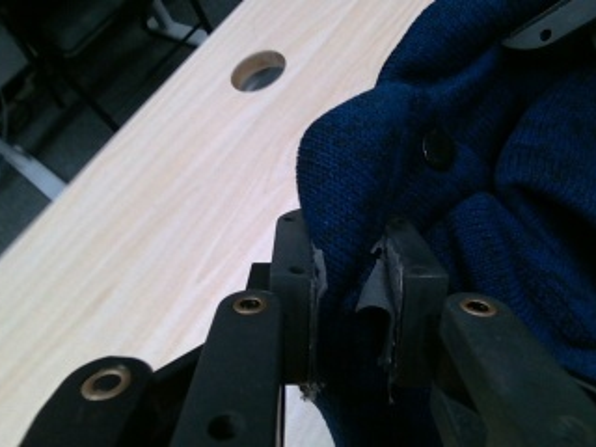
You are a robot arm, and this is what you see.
Depth of point (x=192, y=224) from the viewer?
a. 11.0 inches
b. 5.4 inches

a. 11.0 inches

Depth of point (x=505, y=148) from the viewer?
a. 4.6 inches
b. 7.4 inches
c. 11.9 inches
d. 19.2 inches

a. 4.6 inches

Depth of point (x=382, y=196) from the viewer?
a. 3.3 inches
b. 2.3 inches

a. 3.3 inches

Depth of point (x=395, y=297) from the viewer?
a. 2.2 inches
b. 3.1 inches
c. 6.0 inches
d. 4.3 inches

b. 3.1 inches

